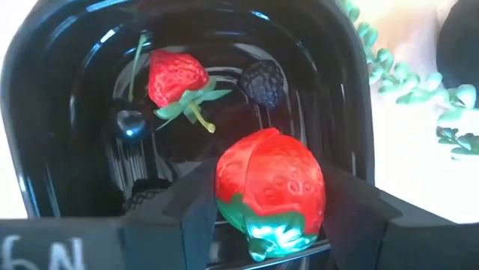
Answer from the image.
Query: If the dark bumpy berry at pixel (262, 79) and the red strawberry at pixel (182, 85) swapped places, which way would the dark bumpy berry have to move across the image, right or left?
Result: Left.
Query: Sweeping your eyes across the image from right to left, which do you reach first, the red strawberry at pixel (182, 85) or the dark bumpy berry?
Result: The dark bumpy berry.
